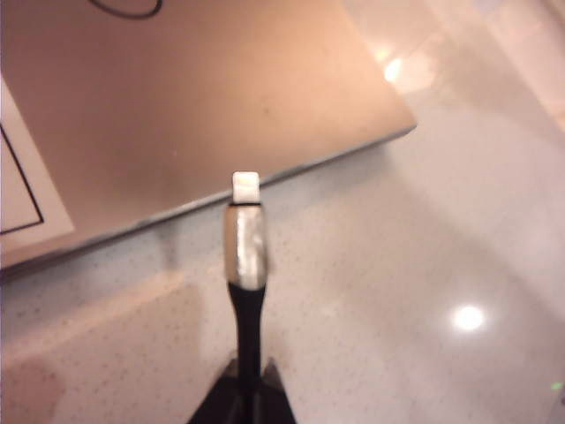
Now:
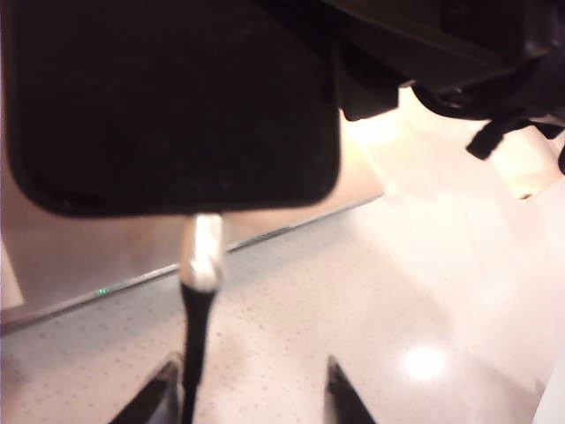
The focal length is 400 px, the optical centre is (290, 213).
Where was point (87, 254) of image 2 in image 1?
[127, 188]
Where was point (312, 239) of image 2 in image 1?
[343, 175]
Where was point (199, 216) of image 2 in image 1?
moved
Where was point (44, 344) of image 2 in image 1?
[98, 273]
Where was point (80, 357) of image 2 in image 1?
[132, 283]
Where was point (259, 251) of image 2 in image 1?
[291, 187]
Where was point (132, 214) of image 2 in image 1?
moved
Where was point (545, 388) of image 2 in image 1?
out of view
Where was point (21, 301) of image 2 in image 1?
[72, 229]
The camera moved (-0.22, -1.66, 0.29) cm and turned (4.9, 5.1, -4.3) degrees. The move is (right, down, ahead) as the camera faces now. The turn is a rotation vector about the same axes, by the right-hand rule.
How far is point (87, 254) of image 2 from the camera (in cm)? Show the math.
Same point in image 1: (127, 188)
Lens distortion: small
Without the rotation = (127, 188) rotated by (-4.9, -5.1, 4.3) degrees = (86, 208)
Shift in y = 208 − 254 = -46 px
Pixels from centre = 208 − 213 = -5 px
Depth = (focal length × move down − pixels from centre × move ahead) ÷ shift = (400 × (-1.66) − (-5) × 0.29) ÷ (-46) = (-664 − (-1.45)) ÷ (-46) = -662.55 ÷ (-46) = 14.4 cm
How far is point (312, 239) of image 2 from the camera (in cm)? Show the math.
Same point in image 1: (343, 175)
Lens distortion: small
Without the rotation = (343, 175) rotated by (-4.9, -5.1, 4.3) degrees = (308, 212)
Shift in y = 212 − 239 = -27 px
Pixels from centre = 212 − 213 = -1 px
Depth = (focal length × move down − pixels from centre × move ahead) ÷ shift = (400 × (-1.66) − (-1) × 0.29) ÷ (-27) = (-664 − (-0.29)) ÷ (-27) = -663.71 ÷ (-27) = 24.6 cm
